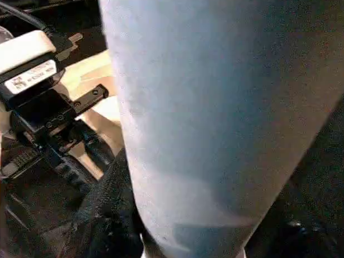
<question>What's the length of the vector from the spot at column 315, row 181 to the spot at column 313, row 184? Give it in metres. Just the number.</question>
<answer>0.007</answer>
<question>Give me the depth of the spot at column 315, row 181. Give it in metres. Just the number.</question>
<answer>0.239</answer>
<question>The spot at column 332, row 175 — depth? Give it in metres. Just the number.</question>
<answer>0.243</answer>
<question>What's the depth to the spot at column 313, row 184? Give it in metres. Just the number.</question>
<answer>0.235</answer>
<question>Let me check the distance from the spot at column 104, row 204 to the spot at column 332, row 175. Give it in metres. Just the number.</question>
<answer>0.264</answer>
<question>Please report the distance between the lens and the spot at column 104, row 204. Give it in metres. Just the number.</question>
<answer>0.077</answer>
